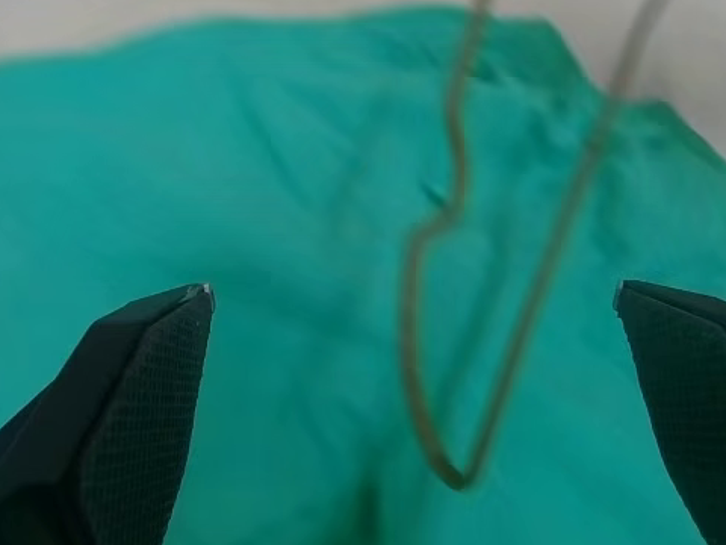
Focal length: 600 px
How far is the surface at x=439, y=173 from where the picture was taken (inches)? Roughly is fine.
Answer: 10 inches
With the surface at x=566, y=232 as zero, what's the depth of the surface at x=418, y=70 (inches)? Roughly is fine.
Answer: 2 inches
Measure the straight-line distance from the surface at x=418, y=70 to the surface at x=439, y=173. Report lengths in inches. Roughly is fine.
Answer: 3 inches
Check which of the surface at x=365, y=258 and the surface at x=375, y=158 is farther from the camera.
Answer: the surface at x=375, y=158
